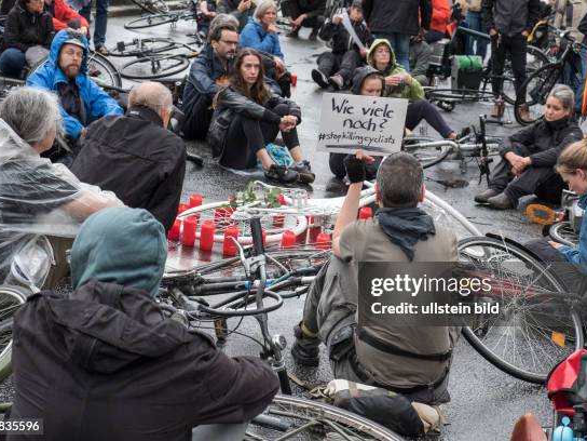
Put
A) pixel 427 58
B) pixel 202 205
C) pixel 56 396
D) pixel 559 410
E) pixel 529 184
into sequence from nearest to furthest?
pixel 56 396, pixel 559 410, pixel 202 205, pixel 529 184, pixel 427 58

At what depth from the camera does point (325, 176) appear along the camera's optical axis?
1039 centimetres

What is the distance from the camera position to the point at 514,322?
6486 millimetres

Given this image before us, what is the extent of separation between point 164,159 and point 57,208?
749 millimetres

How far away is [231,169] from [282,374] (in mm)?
5065

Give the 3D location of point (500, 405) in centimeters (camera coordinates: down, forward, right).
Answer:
(105, 615, 117)

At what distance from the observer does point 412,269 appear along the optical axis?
5.28 metres

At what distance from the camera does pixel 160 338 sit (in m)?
3.42

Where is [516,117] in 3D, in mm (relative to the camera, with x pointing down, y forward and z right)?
(-1274, 13447, 2754)

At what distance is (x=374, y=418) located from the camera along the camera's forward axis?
17.0ft

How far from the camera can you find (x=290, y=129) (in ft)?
32.9

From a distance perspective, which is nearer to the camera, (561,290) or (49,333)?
(49,333)

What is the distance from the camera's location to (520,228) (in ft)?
30.5

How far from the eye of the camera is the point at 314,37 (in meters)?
18.5

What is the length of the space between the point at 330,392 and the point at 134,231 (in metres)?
1.94

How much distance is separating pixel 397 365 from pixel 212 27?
609 cm

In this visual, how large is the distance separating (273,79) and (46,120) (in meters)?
5.56

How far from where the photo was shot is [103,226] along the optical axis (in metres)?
3.66

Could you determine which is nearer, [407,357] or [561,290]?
[407,357]

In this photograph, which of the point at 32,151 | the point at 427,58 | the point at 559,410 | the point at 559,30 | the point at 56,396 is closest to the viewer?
the point at 56,396

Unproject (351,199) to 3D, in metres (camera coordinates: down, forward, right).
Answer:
(-0.11, 5.87, 0.31)

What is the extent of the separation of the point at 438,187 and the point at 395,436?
596 cm

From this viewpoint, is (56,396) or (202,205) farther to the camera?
(202,205)
